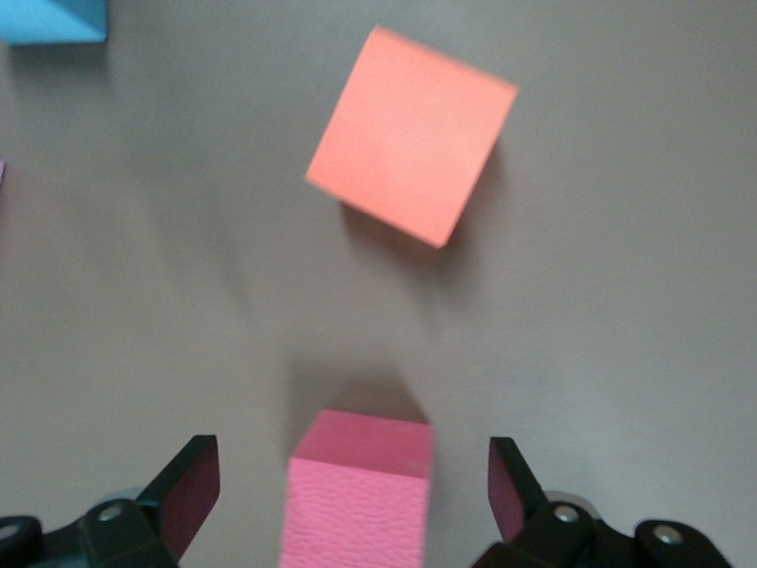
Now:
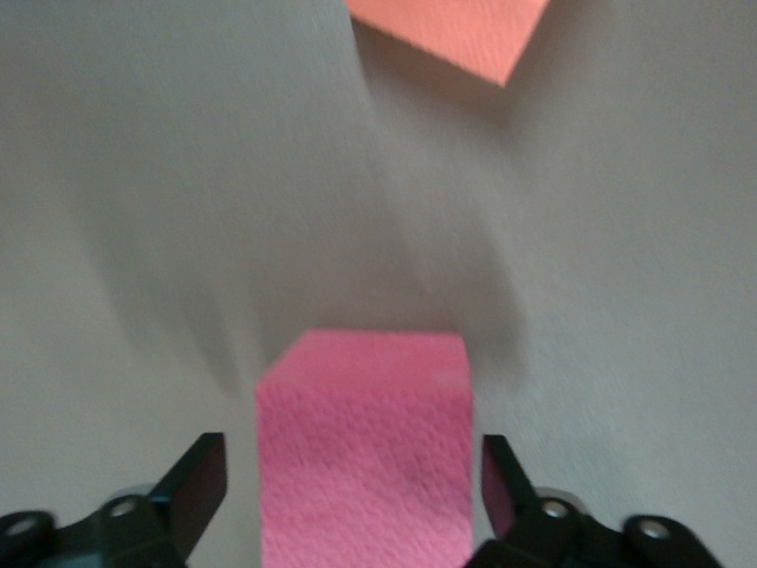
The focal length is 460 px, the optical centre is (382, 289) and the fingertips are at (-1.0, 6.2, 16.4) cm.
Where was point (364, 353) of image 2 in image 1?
[362, 436]
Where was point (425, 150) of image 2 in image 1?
[394, 291]
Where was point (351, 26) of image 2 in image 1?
[341, 208]
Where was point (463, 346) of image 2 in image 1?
[430, 436]
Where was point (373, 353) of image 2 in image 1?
[368, 437]
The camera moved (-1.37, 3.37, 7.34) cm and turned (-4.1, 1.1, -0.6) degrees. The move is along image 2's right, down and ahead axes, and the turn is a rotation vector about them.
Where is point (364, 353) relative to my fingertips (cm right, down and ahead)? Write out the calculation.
In image 1: (362, 436)
Lens distortion: small
With the camera's turn undone = (362, 436) rotated by (4.1, -1.1, 0.6) degrees = (352, 400)
Disparity in y = 400 - 353 = 47 px
Pixels from centre = 400 - 289 = 111 px
Depth = (focal length * move down - pixels from centre * move ahead) / disparity = (460 * 3.37 - 111 * 7.34) / 47 = (1550.2 - 814.74) / 47 = 735.46 / 47 = 15.6 cm
Right of the camera = (x - centre x) * depth / focal length = (364 - 382) * 15.6 / 460 = -0.6 cm
Down from the camera = (y - centre y) * depth / focal length = (353 - 289) * 15.6 / 460 = 2.2 cm
From the fingertips = (right, down, depth) - fingertips = (-0.6, 2.2, 15.6) - (-1.0, 6.2, 16.4) = (0.4, -4.0, -0.8) cm
Between the fingers? no
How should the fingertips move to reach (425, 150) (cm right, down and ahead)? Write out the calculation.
In image 1: (394, 291)
Lens distortion: small
With the camera's turn undone = (394, 291) rotated by (4.1, -1.1, 0.6) degrees = (385, 258)
Disparity in y = 258 - 150 = 108 px
Pixels from centre = 258 - 289 = -31 px
Depth = (focal length * move down - pixels from centre * move ahead) / disparity = (460 * 3.37 - (-31) * 7.34) / 108 = (1550.2 - (-227.54)) / 108 = 1777.74 / 108 = 16.5 cm
Right of the camera = (x - centre x) * depth / focal length = (425 - 382) * 16.5 / 460 = 1.5 cm
Down from the camera = (y - centre y) * depth / focal length = (150 - 289) * 16.5 / 460 = -5.0 cm
From the fingertips = (right, down, depth) - fingertips = (1.5, -5.0, 16.5) - (-1.0, 6.2, 16.4) = (2.5, -11.2, 0.1) cm
Between the fingers? no
